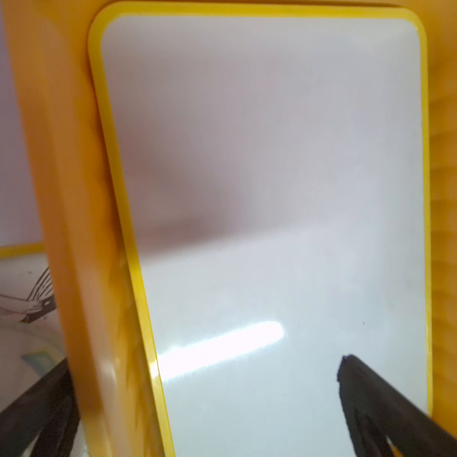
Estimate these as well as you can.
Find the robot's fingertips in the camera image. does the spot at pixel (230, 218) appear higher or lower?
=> higher
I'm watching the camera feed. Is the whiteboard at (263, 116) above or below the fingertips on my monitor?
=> above
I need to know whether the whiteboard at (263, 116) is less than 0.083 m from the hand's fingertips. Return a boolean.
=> false
